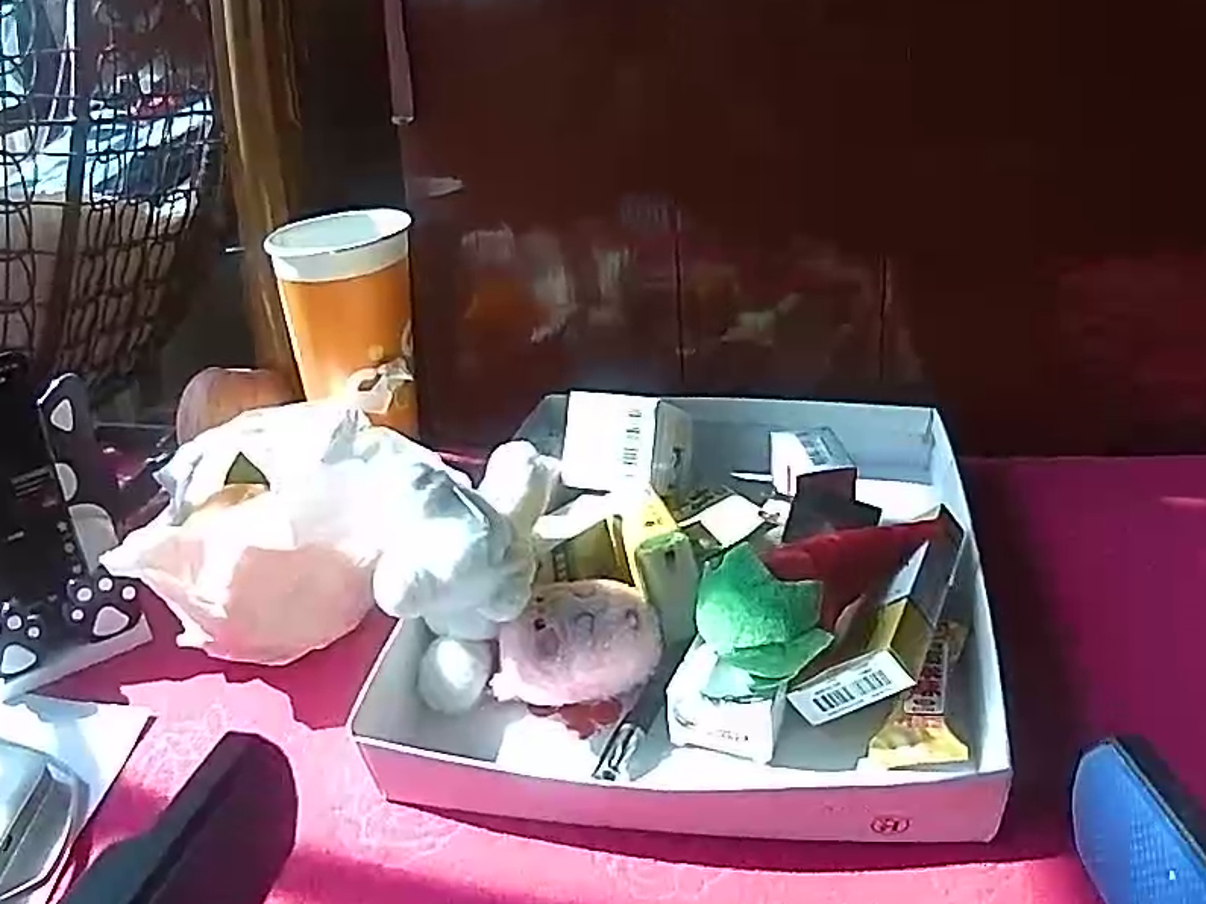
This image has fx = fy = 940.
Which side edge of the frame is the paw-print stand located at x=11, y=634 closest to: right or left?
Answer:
left
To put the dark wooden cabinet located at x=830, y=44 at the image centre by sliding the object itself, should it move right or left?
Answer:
left
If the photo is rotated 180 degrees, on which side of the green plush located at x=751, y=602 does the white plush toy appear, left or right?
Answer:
right
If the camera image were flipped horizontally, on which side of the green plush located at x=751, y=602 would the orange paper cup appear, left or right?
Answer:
right
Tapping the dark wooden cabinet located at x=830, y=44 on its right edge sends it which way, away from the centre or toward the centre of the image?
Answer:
toward the centre
